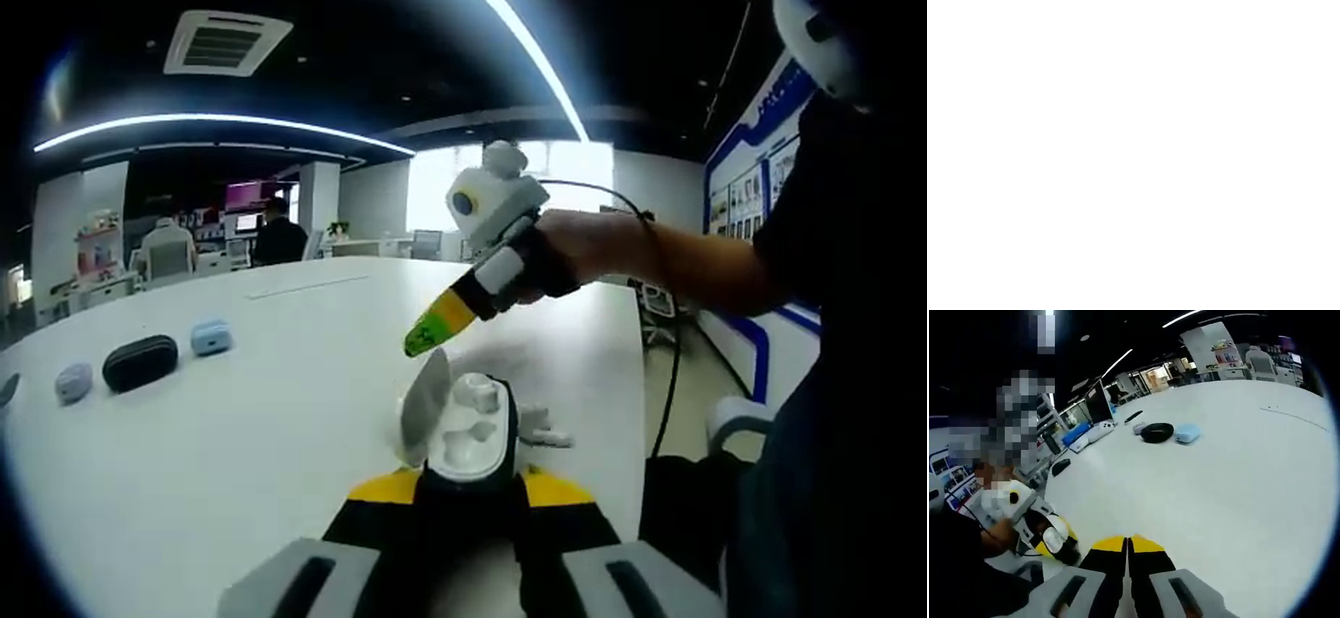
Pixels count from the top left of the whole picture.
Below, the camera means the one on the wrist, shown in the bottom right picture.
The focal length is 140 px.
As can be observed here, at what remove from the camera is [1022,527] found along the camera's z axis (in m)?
0.172

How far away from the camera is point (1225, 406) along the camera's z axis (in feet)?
0.932

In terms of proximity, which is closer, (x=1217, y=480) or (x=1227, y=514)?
(x=1227, y=514)

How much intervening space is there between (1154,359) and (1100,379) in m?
5.630

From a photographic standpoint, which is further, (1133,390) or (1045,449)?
(1133,390)

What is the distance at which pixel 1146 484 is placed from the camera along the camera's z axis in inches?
8.03

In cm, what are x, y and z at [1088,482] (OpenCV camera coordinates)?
(-9.9, 2.4, 31.1)

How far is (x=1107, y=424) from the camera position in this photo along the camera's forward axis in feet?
1.938

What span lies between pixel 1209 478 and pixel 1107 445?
375 millimetres

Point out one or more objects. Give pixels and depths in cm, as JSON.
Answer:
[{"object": "blue case", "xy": [1187, 433], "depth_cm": 22.4}]

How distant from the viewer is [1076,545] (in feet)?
0.554

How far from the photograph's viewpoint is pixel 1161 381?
4.591 m

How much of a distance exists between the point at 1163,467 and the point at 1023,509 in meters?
0.268

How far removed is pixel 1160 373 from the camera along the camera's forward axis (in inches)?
173.12

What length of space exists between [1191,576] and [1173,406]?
55.2 centimetres

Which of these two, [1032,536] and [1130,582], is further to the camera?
[1032,536]

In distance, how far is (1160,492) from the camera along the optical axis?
0.178 meters

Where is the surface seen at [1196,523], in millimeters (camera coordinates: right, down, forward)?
(69, 53, 119)
